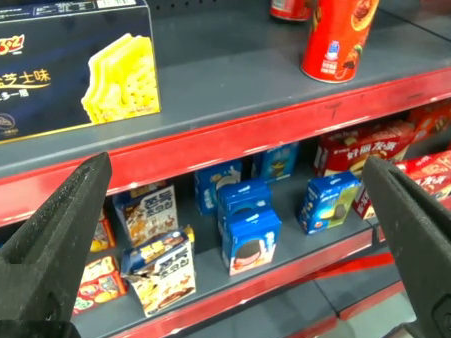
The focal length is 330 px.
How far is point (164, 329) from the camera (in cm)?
63.7
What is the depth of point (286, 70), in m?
0.40
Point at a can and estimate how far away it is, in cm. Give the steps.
Location: (343, 16)
Opposite edges: (310, 32), (364, 43)
Apparent size = √((364 - 310)² + (43 - 32)²) = 55 px
Physical size ≈ 5.9 cm
Depth = focal length × physical size / apparent size = 330 × 5.9 / 55 = 35.4 cm
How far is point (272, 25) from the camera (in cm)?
50.9
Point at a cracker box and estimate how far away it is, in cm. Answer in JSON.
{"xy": [49, 61], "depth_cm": 26.3}
